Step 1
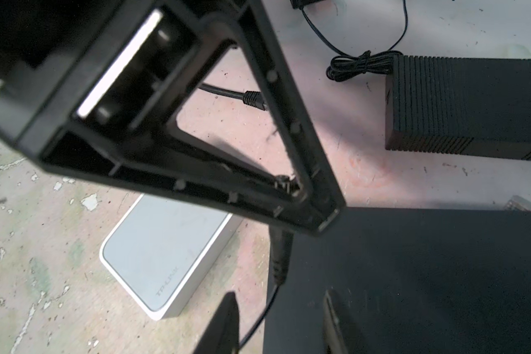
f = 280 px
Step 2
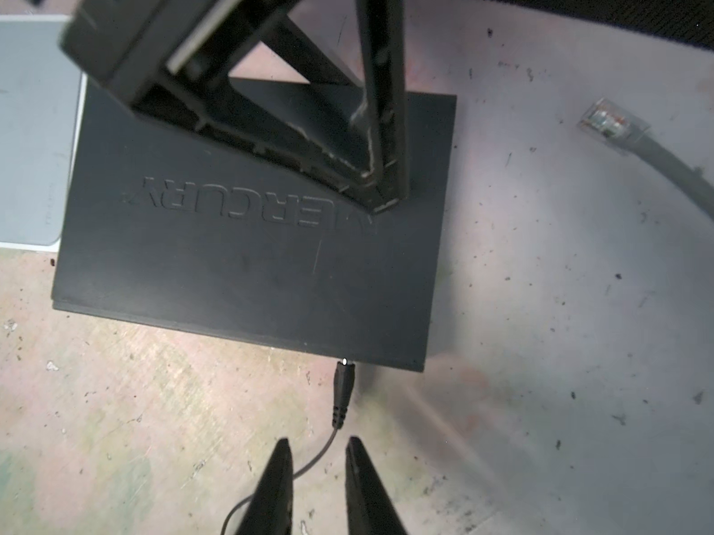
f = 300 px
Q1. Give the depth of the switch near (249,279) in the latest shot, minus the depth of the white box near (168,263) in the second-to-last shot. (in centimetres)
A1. -6.2

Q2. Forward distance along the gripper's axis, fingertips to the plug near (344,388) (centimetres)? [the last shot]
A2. 3.9

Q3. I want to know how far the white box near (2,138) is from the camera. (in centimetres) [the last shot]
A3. 16.5

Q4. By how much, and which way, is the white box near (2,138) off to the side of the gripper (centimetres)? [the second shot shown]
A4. 16.8 left

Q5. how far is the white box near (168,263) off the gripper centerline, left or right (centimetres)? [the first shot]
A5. 7.0 left

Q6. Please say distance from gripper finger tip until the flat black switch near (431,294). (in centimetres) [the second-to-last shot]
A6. 11.4

